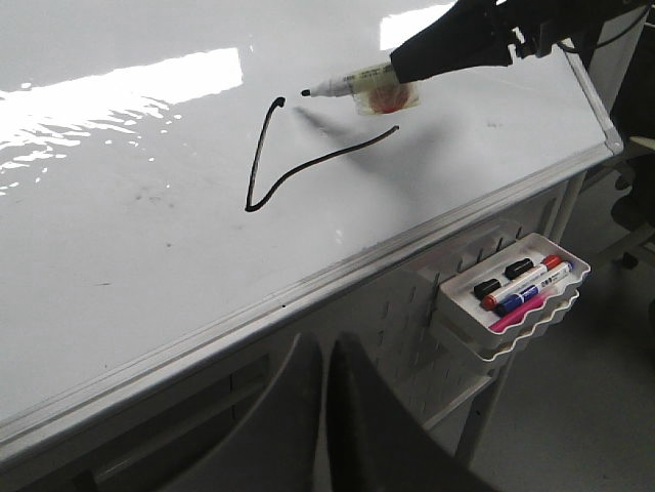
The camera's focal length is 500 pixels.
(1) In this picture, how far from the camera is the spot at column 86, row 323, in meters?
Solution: 0.274
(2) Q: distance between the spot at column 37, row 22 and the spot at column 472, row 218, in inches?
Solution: 13.5
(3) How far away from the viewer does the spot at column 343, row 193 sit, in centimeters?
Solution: 37.7
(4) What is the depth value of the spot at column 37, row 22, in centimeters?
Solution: 30.5
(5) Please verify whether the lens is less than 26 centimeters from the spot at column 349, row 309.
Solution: No
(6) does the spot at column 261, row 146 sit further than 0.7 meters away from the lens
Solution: No
